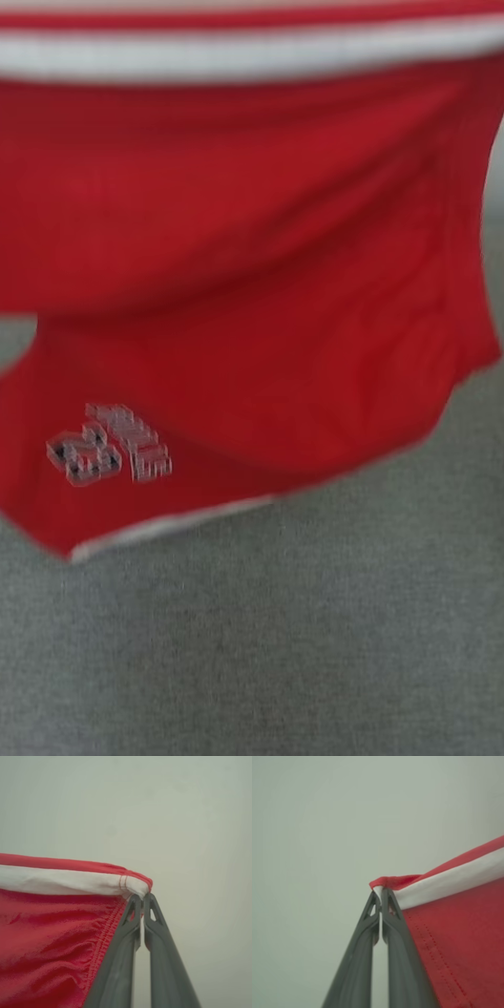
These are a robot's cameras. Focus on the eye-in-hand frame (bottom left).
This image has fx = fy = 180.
How far from the camera would you say the spot at pixel (201, 972) is? Roughly is fine.
44 cm
Give an estimate of the distance between the spot at pixel (211, 981) and the spot at pixel (203, 908). Roughly is fine.
20 cm
How far is it from the spot at pixel (225, 965) over to the spot at pixel (203, 971)? Roughly is fine.
6 cm
How much distance lies between the spot at pixel (235, 959) and the spot at pixel (227, 954), point to point? Roughly is fine.
3 cm
